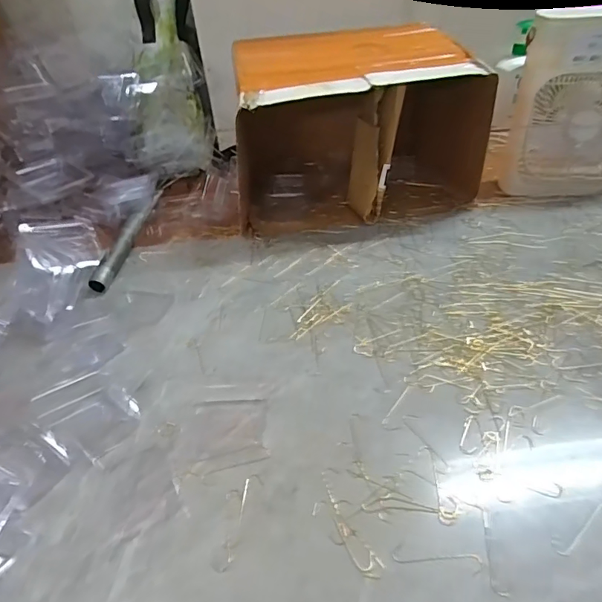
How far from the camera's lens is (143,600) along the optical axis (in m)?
0.334

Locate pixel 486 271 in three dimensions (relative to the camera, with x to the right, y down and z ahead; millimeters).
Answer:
(237, -38, 595)

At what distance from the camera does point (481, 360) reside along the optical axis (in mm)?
483

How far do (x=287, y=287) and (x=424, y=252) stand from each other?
0.199m

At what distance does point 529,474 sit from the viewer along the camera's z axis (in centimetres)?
38.4

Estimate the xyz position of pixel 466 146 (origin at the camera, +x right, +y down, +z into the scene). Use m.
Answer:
(0.245, -0.230, 0.689)

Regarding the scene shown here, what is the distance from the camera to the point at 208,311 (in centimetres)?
57.7

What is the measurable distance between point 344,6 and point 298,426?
828mm

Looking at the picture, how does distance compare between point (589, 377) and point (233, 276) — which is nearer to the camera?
point (589, 377)

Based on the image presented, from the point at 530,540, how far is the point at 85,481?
0.368 meters

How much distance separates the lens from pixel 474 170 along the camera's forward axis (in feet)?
2.255

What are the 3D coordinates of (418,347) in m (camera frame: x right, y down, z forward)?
(0.126, 0.050, 0.498)

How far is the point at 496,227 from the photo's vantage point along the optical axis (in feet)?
2.208

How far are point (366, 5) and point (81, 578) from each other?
3.268ft

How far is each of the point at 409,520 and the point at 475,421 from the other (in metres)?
0.118

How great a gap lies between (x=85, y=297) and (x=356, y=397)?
36.8cm

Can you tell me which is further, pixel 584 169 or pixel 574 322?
pixel 584 169

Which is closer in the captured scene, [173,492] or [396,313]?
[173,492]

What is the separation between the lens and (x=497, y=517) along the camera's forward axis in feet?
1.179

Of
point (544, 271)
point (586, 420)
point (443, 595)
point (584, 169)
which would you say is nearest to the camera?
point (443, 595)

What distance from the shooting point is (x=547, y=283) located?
57.4 centimetres

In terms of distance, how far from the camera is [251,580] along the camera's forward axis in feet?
1.110

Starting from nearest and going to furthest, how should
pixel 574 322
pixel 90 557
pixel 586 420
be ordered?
1. pixel 90 557
2. pixel 586 420
3. pixel 574 322
